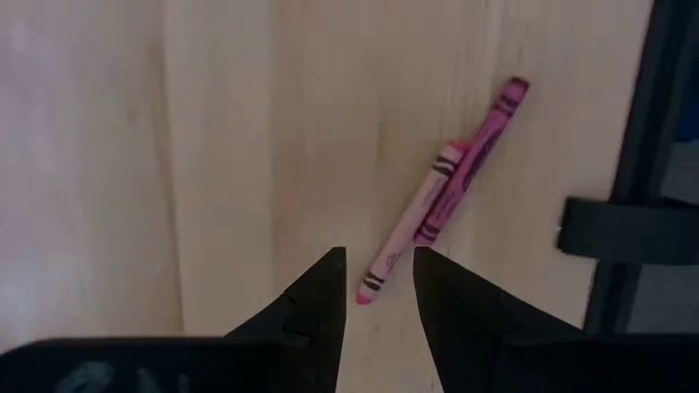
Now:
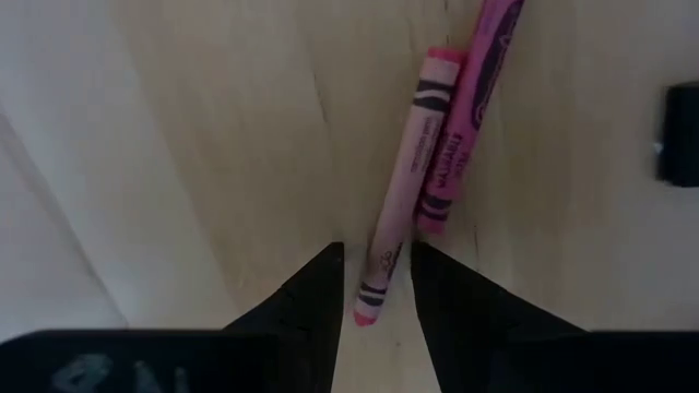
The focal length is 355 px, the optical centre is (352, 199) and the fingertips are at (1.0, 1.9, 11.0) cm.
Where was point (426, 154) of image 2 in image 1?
[432, 199]
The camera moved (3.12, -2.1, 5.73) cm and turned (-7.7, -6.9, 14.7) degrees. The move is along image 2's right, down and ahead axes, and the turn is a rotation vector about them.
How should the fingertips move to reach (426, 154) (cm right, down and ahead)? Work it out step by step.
Match in image 1: (432, 199)
Lens distortion: small
Corrected for the turn = (432, 199) rotated by (7.7, 6.9, -14.7) degrees = (470, 124)
Parallax in x = 470 - 426 = 44 px
Pixels from centre = 470 - 352 = 118 px
Depth = (focal length · move right - pixels from centre · move ahead) / parallax = (355 · 3.12 - 118 · 5.73) / 44 = (1107.6 - 676.14) / 44 = 431.46 / 44 = 9.8 cm
Right of the camera = (x - centre x) · depth / focal length = (426 - 352) · 9.8 / 355 = 2.0 cm
Down from the camera = (y - centre y) · depth / focal length = (154 - 199) · 9.8 / 355 = -1.2 cm
Offset = (right, down, depth) - fingertips = (2.0, -1.2, 9.8) - (1.0, 1.9, 11.0) = (1.0, -3.1, -1.2) cm
Would the fingertips close on that exact spot? no
